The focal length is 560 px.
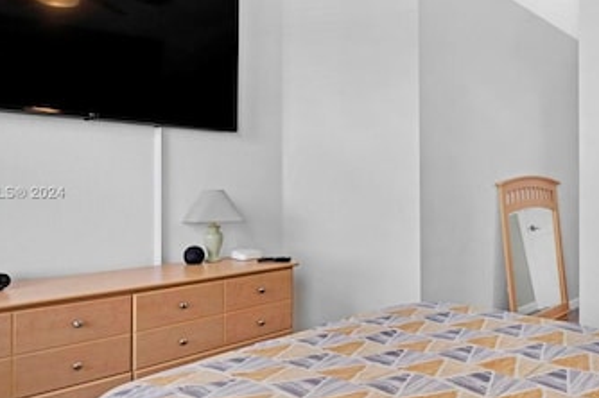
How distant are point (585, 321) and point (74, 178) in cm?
277

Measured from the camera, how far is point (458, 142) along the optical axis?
13.2 ft

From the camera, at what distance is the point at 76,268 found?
2.91 m

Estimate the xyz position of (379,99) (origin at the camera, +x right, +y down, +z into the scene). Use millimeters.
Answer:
(538, -658, 3688)

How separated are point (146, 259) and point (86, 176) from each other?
520mm

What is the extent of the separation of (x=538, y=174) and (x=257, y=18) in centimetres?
292

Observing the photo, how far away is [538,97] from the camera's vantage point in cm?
492

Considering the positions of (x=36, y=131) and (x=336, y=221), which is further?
(x=336, y=221)

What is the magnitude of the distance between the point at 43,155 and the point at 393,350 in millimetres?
1869

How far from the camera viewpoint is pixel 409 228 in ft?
12.0

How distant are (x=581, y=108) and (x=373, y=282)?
172 cm

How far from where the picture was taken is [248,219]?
365 centimetres

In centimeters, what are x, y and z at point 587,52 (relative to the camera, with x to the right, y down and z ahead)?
(163, -83, 295)

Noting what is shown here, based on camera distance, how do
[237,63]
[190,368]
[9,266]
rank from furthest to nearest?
[237,63], [9,266], [190,368]

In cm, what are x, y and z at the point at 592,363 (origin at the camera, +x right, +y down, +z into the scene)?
(87, 49, 156)

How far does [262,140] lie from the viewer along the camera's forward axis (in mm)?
3713

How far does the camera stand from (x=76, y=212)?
9.51ft

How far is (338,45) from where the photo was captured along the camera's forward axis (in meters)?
3.73

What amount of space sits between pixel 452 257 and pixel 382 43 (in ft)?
5.16

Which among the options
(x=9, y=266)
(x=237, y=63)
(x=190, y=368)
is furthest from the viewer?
(x=237, y=63)

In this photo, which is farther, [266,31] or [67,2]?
[266,31]

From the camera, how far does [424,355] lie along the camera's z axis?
5.65ft

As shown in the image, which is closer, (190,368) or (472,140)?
(190,368)
